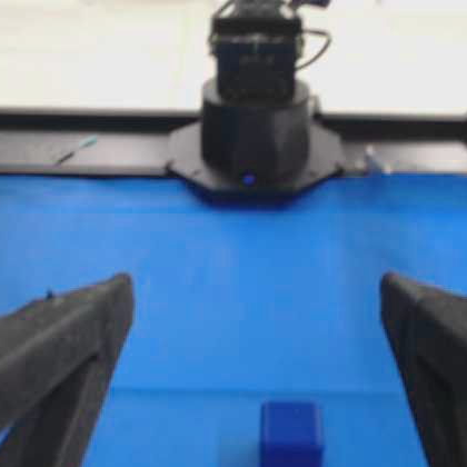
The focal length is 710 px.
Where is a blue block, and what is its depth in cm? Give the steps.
Location: (292, 425)
Edges: (260, 444), (323, 444)
Apparent size = 323 - 260 = 63 px
Real size ≈ 3.8 cm
Depth = focal length · real size / apparent size = 710 · 3.8 / 63 = 42.8 cm
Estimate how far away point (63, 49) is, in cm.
292.0
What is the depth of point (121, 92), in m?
2.53
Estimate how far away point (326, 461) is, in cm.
46.7
